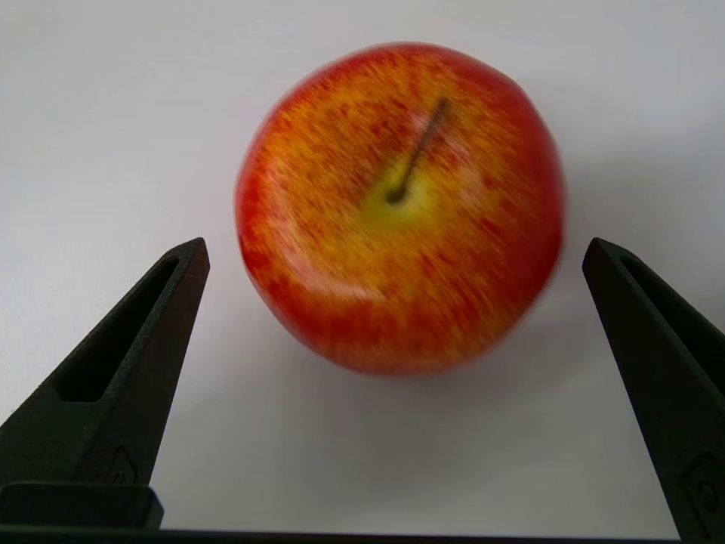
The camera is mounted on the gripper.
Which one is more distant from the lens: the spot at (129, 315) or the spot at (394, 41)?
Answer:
The spot at (394, 41)
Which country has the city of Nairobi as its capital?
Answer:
Nairobi is the capital of Kenya.
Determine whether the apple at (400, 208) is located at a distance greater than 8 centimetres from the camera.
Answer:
Yes
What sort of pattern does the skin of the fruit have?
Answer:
It has red streaks and speckles over a yellow-orange base.
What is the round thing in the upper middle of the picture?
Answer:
A red and yellow apple
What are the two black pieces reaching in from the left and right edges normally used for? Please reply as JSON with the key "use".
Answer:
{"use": "gripping and holding objects"}
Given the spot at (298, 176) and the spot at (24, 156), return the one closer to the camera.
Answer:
The spot at (298, 176)
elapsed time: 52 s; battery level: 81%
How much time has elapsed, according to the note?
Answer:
52 seconds
